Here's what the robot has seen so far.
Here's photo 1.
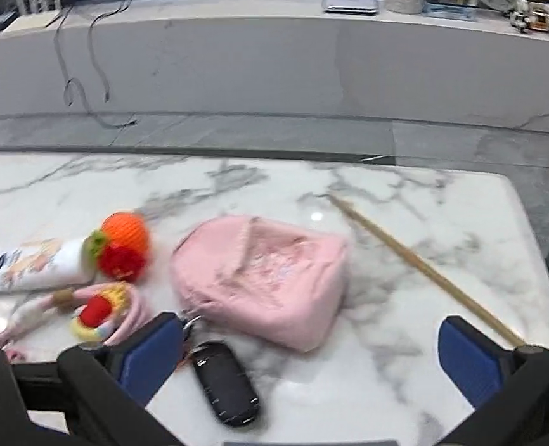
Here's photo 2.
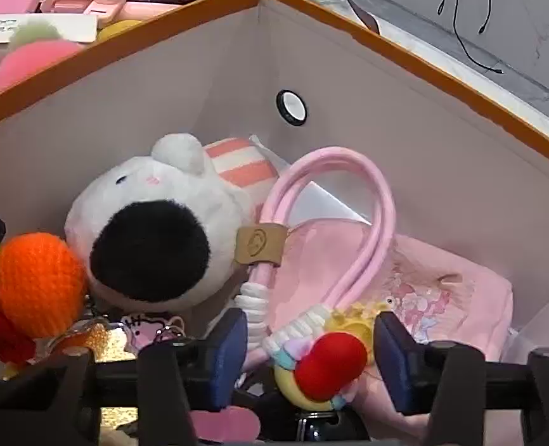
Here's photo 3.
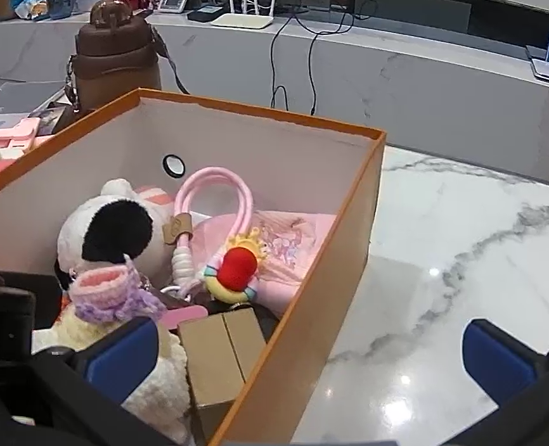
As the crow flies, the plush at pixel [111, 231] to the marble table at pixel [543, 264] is 35.6 centimetres.
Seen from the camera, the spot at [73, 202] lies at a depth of 34.2 centimetres.
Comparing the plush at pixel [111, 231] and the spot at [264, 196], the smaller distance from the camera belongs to the plush at pixel [111, 231].
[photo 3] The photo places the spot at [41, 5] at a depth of 180.4 centimetres.
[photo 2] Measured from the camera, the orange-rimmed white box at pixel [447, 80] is 18.4 centimetres away.
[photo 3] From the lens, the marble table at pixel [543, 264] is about 38.0 centimetres away.
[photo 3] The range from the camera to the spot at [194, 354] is 23.4 centimetres.
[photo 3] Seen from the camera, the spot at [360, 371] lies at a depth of 29.6 centimetres.
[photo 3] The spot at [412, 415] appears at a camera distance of 26.7 centimetres.
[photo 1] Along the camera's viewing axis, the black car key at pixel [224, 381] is 27.3 centimetres out.
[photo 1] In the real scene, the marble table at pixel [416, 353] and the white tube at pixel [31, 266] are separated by 29.2 centimetres, point to point.
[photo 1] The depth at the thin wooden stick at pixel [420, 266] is 35.2 centimetres.
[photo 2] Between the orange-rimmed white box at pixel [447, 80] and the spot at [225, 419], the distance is 16.2 centimetres.
